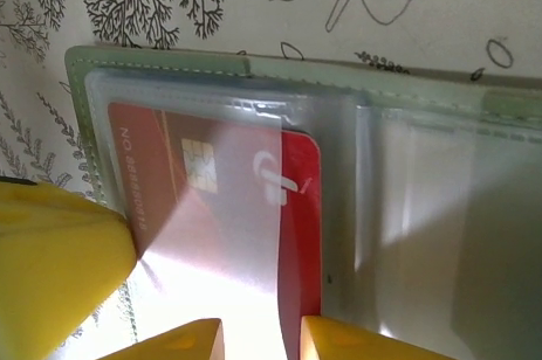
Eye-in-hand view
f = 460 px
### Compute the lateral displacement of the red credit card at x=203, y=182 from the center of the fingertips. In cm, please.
1.4cm left.

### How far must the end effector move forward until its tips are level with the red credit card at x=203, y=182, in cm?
Approximately 2.8cm.

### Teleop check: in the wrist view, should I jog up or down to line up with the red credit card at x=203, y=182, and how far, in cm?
2.2cm up.

